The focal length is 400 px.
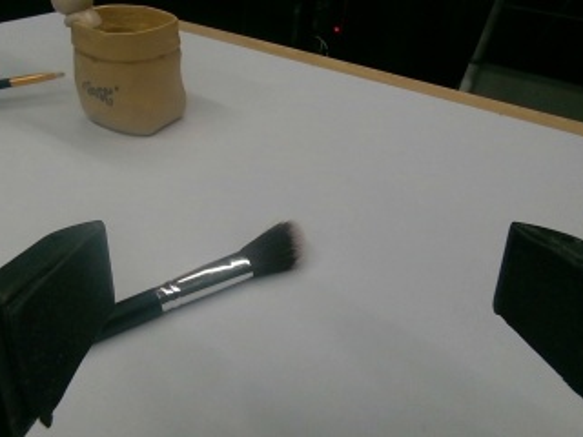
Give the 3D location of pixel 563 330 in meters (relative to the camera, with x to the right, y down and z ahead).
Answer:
(0.051, 0.021, 0.078)

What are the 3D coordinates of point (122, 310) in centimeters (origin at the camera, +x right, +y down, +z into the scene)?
(-7.2, 3.9, 16.5)

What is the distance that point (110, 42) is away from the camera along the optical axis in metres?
0.25

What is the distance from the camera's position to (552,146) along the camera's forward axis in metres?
0.34

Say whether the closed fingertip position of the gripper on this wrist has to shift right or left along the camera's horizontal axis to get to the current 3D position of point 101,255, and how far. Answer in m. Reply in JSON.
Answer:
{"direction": "left", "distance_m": 0.040}

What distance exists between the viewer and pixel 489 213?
26.0cm

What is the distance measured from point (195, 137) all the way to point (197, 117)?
3.3 cm

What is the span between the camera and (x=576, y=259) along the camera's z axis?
0.244 feet

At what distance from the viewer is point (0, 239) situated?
20.4cm

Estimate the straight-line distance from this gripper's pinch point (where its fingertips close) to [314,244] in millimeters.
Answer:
111

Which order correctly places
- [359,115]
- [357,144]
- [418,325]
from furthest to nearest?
[359,115]
[357,144]
[418,325]

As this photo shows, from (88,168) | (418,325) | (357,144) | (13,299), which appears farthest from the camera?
(357,144)

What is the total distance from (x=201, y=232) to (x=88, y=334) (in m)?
0.15

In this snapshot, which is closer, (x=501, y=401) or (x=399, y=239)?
(x=501, y=401)

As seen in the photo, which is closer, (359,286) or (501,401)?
(501,401)

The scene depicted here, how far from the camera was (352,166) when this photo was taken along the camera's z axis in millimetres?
291

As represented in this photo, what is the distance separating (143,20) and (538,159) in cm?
32.8

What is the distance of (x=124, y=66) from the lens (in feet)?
0.87

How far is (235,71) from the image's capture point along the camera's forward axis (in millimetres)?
416

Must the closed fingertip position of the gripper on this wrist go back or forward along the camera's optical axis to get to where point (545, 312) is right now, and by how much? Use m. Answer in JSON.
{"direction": "back", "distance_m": 0.032}

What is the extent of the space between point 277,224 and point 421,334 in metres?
0.09

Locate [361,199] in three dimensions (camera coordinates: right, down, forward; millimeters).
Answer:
(45, -12, 260)

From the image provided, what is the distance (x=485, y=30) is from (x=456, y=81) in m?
0.21

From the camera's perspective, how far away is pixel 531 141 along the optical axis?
0.34 metres

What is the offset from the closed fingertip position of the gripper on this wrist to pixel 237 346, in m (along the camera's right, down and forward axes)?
(-0.025, 0.049, 0.057)

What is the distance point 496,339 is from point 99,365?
173 mm
